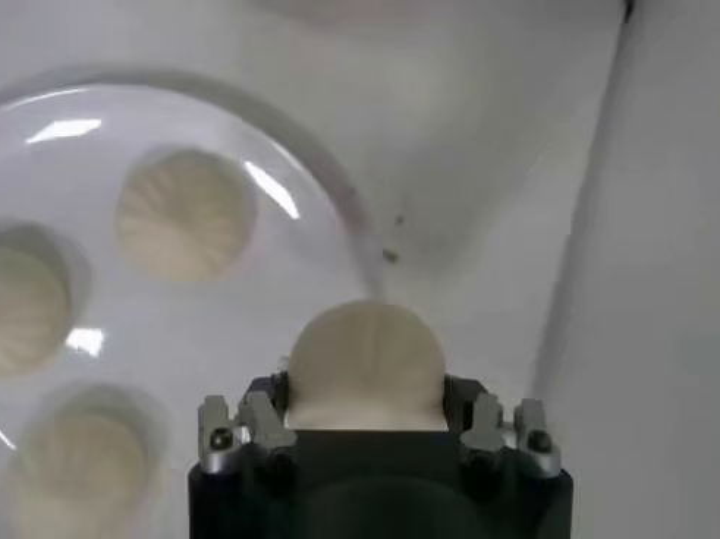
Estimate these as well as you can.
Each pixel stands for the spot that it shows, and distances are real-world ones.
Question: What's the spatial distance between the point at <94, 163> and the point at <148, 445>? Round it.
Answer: 8in

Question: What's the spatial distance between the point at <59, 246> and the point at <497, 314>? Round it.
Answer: 14in

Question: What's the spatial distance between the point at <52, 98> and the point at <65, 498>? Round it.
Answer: 11in

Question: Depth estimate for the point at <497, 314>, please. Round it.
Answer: 17in

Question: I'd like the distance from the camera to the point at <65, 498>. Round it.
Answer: 13in

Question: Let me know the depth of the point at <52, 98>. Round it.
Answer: 12in

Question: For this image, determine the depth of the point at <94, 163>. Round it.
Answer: 13in

